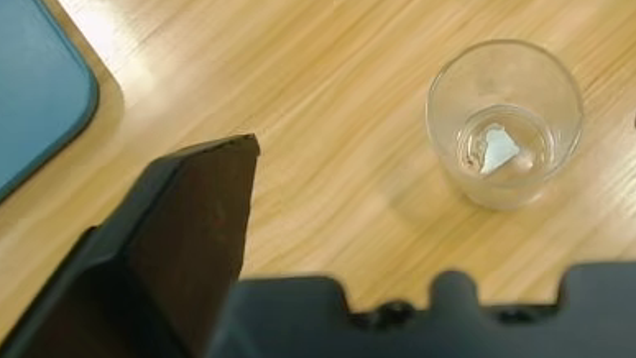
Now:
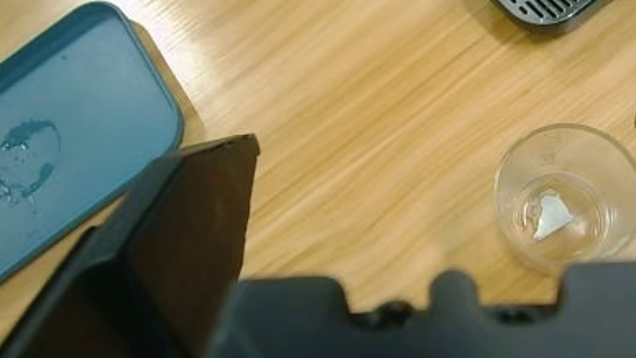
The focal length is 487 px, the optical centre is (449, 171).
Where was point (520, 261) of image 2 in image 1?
[468, 199]
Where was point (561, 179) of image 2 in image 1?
[505, 112]
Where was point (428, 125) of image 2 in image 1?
[363, 68]
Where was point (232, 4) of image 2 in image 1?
out of view
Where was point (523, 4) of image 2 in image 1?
out of view
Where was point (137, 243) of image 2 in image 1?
on the gripper
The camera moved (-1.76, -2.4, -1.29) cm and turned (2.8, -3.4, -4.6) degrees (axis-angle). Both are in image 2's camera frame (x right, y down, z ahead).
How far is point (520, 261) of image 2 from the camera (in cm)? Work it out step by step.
In image 1: (468, 199)
Lens distortion: small
Corrected for the turn = (468, 199) rotated by (-2.8, 3.4, 4.6) degrees = (494, 226)
Disparity in y = 226 - 261 = -35 px
Pixels from centre = 226 - 171 = 55 px
Depth = (focal length * move down - pixels from centre * move ahead) / disparity = (487 * (-2.4) - 55 * (-1.29)) / (-35) = (-1168.8 - (-70.95)) / (-35) = -1097.85 / (-35) = 31.4 cm
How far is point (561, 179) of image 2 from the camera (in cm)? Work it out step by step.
In image 1: (505, 112)
Lens distortion: small
Corrected for the turn = (505, 112) rotated by (-2.8, 3.4, 4.6) degrees = (538, 141)
Disparity in y = 141 - 179 = -38 px
Pixels from centre = 141 - 171 = -30 px
Depth = (focal length * move down - pixels from centre * move ahead) / disparity = (487 * (-2.4) - (-30) * (-1.29)) / (-38) = (-1168.8 - 38.7) / (-38) = -1207.5 / (-38) = 31.8 cm
